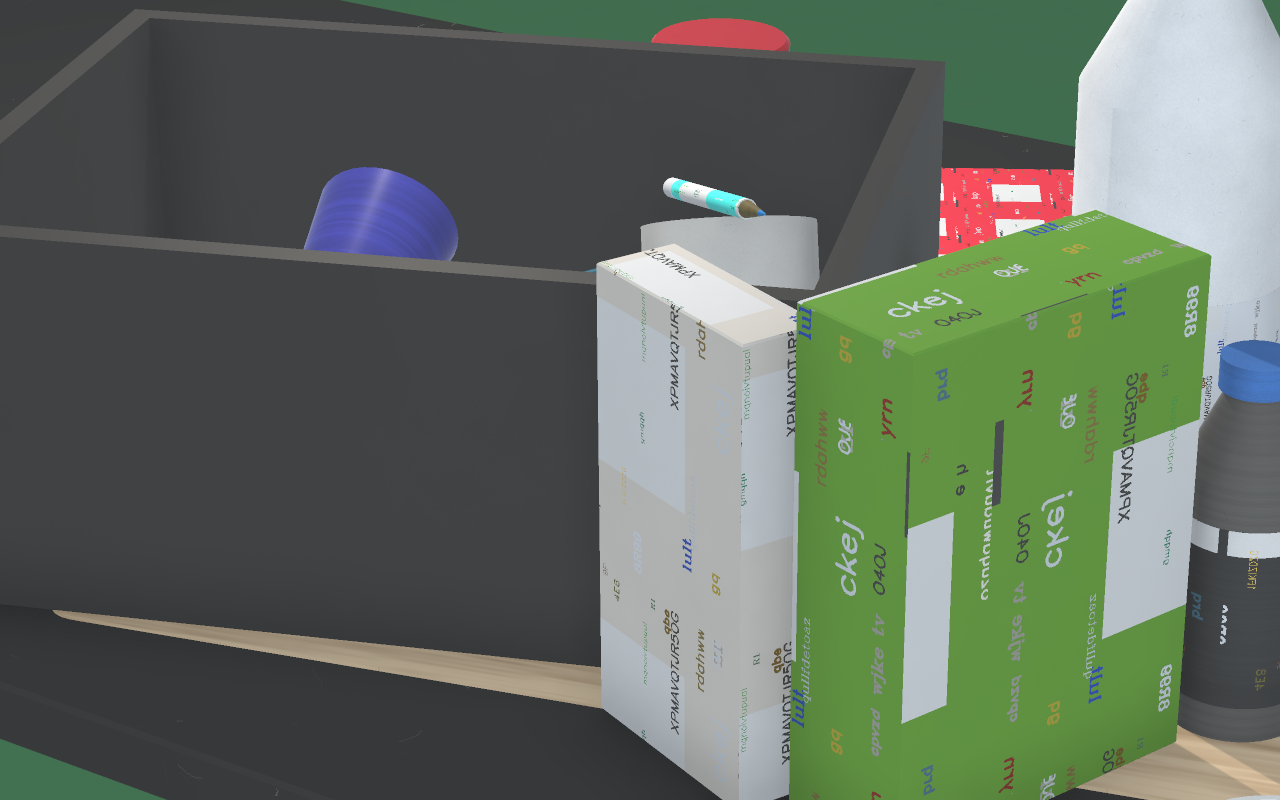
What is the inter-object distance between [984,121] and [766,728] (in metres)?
2.917

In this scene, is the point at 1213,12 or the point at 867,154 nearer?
the point at 1213,12

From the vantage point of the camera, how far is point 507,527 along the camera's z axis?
1313 mm

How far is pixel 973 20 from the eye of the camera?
4.449 meters

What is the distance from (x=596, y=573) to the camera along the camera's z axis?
131.2cm

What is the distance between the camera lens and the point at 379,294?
50.49 inches

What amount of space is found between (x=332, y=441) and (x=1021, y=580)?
30.1 centimetres

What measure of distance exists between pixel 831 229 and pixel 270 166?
0.280m

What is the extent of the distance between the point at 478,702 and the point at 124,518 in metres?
0.173

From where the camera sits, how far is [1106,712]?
4.059ft

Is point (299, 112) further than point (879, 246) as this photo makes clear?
Yes

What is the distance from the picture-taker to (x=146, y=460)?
1.338 meters

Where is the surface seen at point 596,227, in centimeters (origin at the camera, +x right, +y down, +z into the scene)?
(-2.1, -8.4, 156.7)

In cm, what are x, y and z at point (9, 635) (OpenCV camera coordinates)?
(-26.5, 9.9, 136.1)

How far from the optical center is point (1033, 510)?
117.1cm

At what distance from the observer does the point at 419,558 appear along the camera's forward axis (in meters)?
1.328

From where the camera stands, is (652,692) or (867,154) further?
(867,154)

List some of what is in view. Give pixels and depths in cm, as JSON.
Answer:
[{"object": "pen", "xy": [712, 199], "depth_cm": 146.4}]
